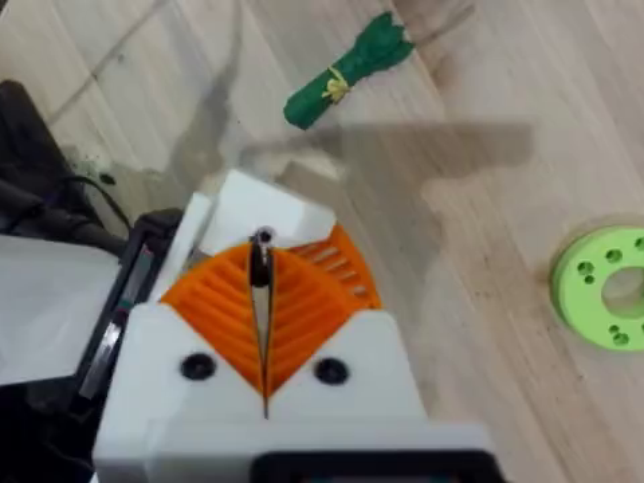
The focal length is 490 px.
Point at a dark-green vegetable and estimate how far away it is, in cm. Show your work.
Location: (346, 70)
Edges: (287, 120), (404, 26)
Span in the image = √((404 - 287)² + (120 - 26)²) = 150 px
Physical span ≈ 9.9 cm
Distance = focal length × physical span / span in the image = 490 × 9.9 / 150 = 32.3 cm
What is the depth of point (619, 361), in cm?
36.4
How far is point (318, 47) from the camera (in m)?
0.36
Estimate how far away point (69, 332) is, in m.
0.20
